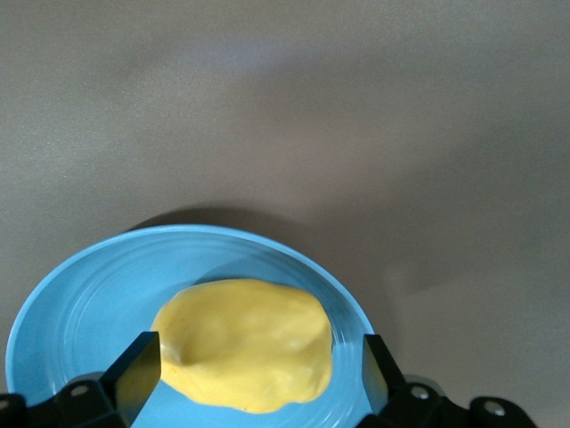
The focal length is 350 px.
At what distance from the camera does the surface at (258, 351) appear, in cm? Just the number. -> 15.0
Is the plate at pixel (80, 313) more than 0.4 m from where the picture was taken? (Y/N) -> N
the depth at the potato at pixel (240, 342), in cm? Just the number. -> 15.1
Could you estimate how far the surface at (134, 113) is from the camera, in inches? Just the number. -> 6.6
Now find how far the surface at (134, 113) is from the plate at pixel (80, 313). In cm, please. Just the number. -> 11.1
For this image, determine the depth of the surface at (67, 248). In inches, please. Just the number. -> 7.4
